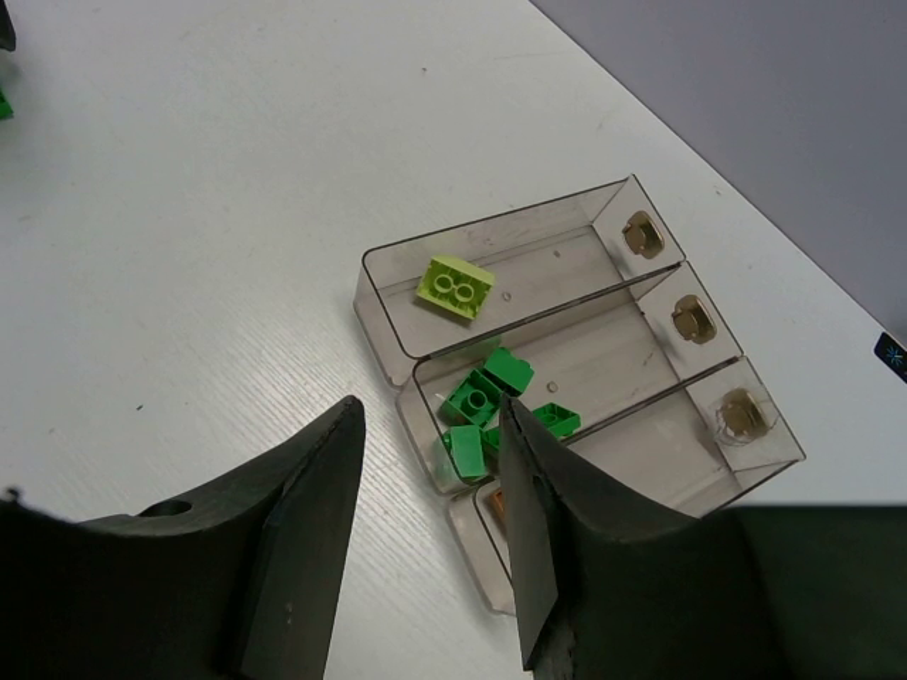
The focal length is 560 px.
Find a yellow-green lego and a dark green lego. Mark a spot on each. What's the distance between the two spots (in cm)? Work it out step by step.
Yellow-green lego: at (455, 284), depth ≈ 39.7 cm
Dark green lego: at (512, 374), depth ≈ 36.9 cm
Offset in the image plane ≈ 7.4 cm
Depth offset = 39.7 - 36.9 = 2.8 cm
Distance = √(offset in the image plane² + depth offset²) = √(7.4² + 2.8²) = 7.9 cm
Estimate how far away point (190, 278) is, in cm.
36.9
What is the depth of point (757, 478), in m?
0.409
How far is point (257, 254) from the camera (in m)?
0.388
